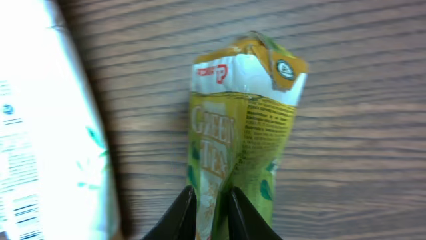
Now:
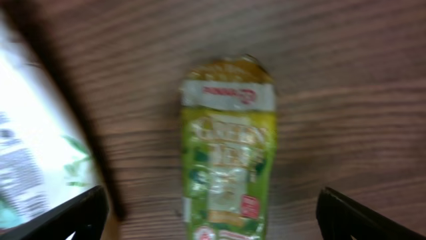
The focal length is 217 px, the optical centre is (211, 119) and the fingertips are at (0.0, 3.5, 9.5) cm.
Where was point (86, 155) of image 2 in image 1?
[103, 149]
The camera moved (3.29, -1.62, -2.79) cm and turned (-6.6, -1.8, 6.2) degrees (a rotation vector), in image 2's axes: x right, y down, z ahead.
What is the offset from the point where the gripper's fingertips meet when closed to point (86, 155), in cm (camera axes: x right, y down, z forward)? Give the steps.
Match in image 1: (103, 149)
Lens distortion: small
Corrected for the turn = (103, 149) rotated by (6.6, 1.8, -6.2) degrees = (115, 134)
Parallax in x = 115 − 86 = 29 px
Pixels from centre = 115 − 211 = -96 px
Depth = (focal length × move right − pixels from centre × move ahead) ÷ parallax = (217 × 3.29 − (-96) × (-2.79)) ÷ 29 = (713.93 − 267.84) ÷ 29 = 446.09 ÷ 29 = 15.4 cm
Right of the camera = (x − centre x) × depth ÷ focal length = (86 − 211) × 15.4 ÷ 217 = -8.9 cm
Down from the camera = (y − centre y) × depth ÷ focal length = (155 − 119) × 15.4 ÷ 217 = 2.6 cm
From the fingertips = (right, down, depth) − fingertips = (-8.9, 2.6, 15.4) − (0.0, 3.5, 9.5) = (-8.9, -0.9, 5.9) cm
If I closed now, would that point be between the fingertips? no
